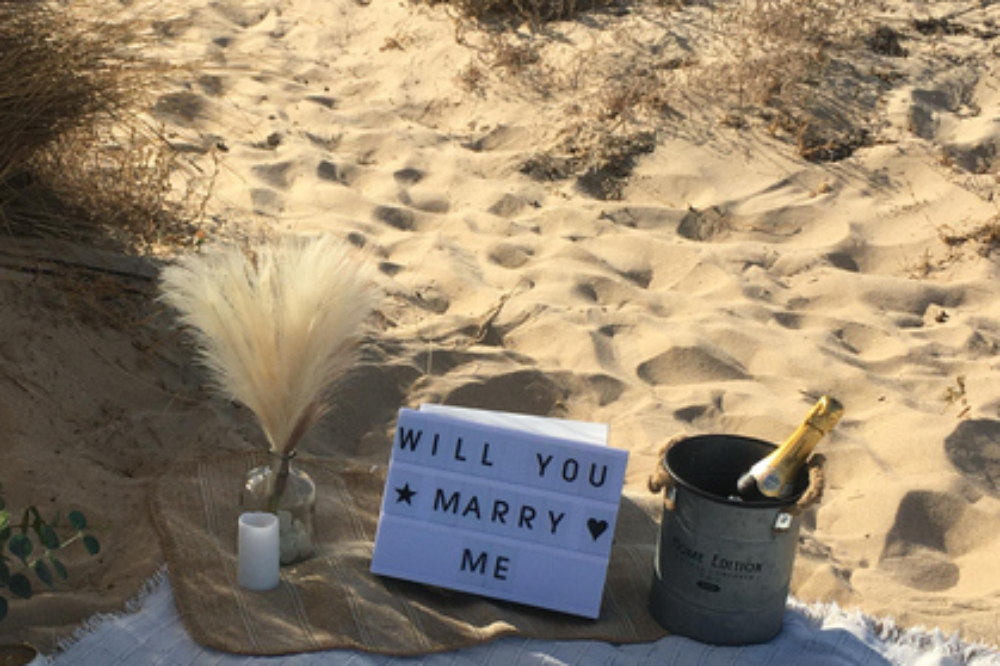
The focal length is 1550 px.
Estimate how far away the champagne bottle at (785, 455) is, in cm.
282.0
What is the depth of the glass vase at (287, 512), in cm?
307.6
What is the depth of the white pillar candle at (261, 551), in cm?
297.3
